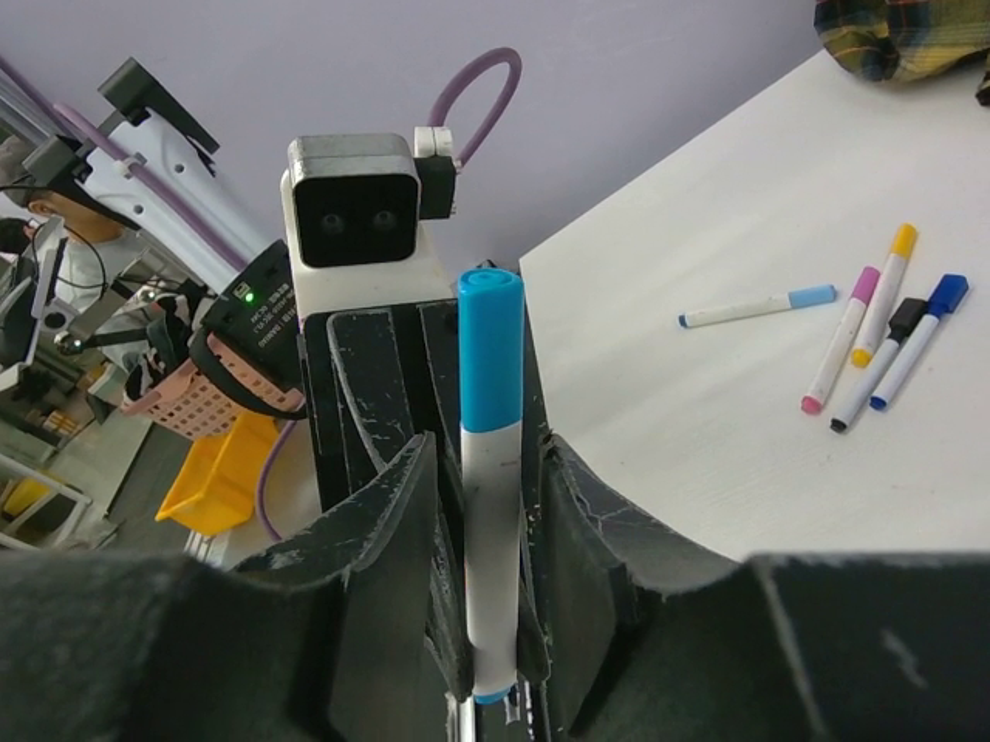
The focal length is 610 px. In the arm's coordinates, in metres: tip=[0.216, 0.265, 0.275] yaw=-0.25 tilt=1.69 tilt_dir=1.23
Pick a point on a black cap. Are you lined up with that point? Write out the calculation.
Black cap: pixel (913, 309)
Going straight down, the gripper lands at: (810, 731)
Offset right in the image ≈ 0.153 m
Offset up in the image ≈ 0.213 m
Image right, in the arm's axes = (cos(yaw), sin(yaw)) = (cos(-0.25), sin(-0.25)) = (0.969, -0.247)
Image up, in the arm's axes = (-sin(yaw), cos(yaw)) = (0.247, 0.969)
Move = offset right * image right + offset up * image up = 0.153 * (0.969, -0.247) + 0.213 * (0.247, 0.969) = (0.201, 0.169) m
Target = tip + move = (0.216, 0.265) + (0.201, 0.169) = (0.417, 0.434) m
Length of the move = sqrt(0.201^2 + 0.169^2) = 0.263 m
Lined up (within 0.02 m)? 0.263 >= 0.02, so no
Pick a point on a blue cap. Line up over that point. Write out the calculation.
Blue cap: pixel (953, 286)
Going straight down, the gripper lands at: (810, 731)
Offset right in the image ≈ 0.179 m
Offset up in the image ≈ 0.218 m
Image right, in the arm's axes = (cos(yaw), sin(yaw)) = (cos(-0.25), sin(-0.25)) = (0.969, -0.247)
Image up, in the arm's axes = (-sin(yaw), cos(yaw)) = (0.247, 0.969)
Move = offset right * image right + offset up * image up = 0.179 * (0.969, -0.247) + 0.218 * (0.247, 0.969) = (0.227, 0.167) m
Target = tip + move = (0.216, 0.265) + (0.227, 0.167) = (0.443, 0.432) m
Length of the move = sqrt(0.227^2 + 0.167^2) = 0.282 m
Lined up before the move (within 0.02 m)? 0.282 >= 0.02, so no
